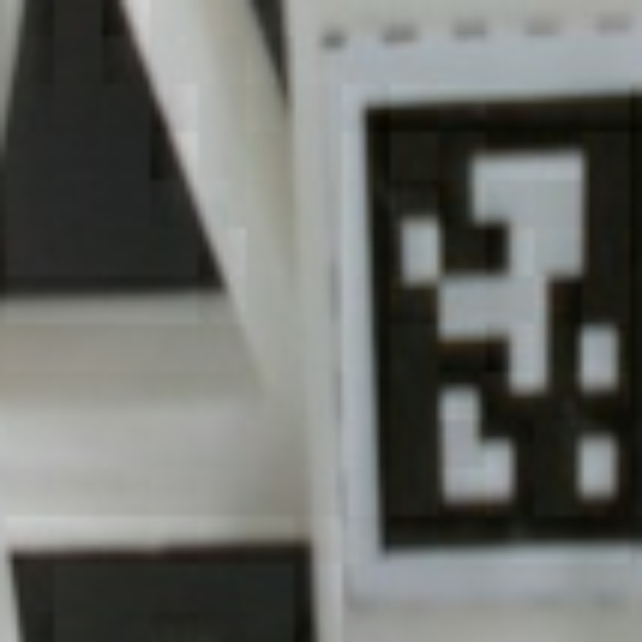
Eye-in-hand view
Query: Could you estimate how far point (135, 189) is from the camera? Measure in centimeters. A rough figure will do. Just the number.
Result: 21
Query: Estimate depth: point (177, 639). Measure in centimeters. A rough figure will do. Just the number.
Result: 23
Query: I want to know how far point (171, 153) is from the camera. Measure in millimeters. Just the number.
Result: 205
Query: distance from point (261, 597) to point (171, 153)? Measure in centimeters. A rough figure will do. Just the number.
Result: 6
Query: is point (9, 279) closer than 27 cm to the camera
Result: yes
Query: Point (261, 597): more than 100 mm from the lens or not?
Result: yes
